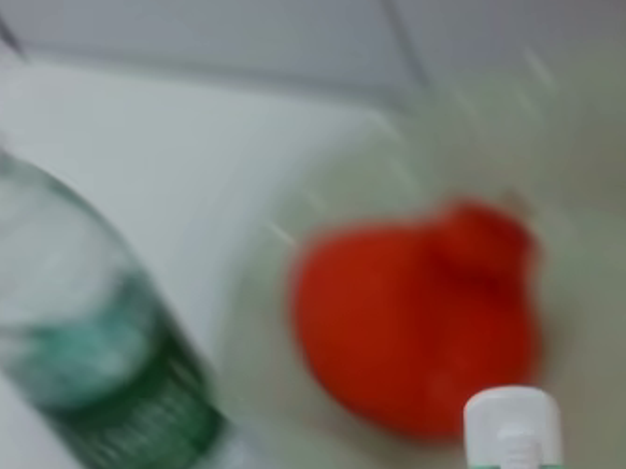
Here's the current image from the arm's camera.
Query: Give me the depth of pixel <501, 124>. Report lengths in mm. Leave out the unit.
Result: 449
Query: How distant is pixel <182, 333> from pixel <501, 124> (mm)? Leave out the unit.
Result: 153
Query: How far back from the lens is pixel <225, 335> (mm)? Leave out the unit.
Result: 401
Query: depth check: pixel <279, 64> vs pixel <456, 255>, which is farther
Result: pixel <279, 64>
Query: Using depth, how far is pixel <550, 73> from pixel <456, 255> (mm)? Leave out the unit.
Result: 107
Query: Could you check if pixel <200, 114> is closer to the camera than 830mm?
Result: Yes
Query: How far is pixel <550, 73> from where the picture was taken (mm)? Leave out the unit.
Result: 439
